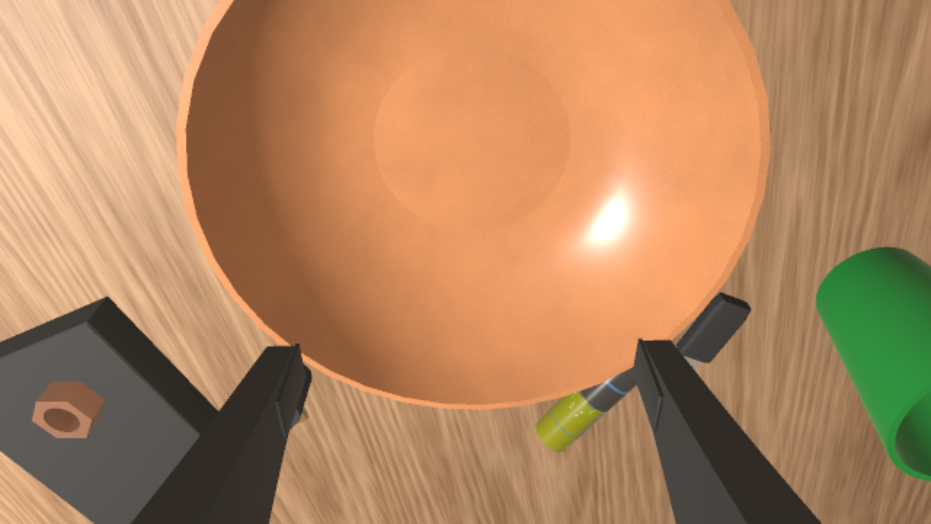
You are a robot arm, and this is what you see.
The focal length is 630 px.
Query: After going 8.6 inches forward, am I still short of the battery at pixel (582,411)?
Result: no
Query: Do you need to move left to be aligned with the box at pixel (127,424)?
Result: yes
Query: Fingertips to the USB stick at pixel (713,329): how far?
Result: 7.8 inches
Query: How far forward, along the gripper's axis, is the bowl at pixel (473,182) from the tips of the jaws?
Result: 5.2 inches
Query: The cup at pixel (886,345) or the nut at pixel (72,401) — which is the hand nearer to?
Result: the cup
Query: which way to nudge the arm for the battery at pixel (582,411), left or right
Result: right
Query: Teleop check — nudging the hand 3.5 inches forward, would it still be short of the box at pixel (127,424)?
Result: yes
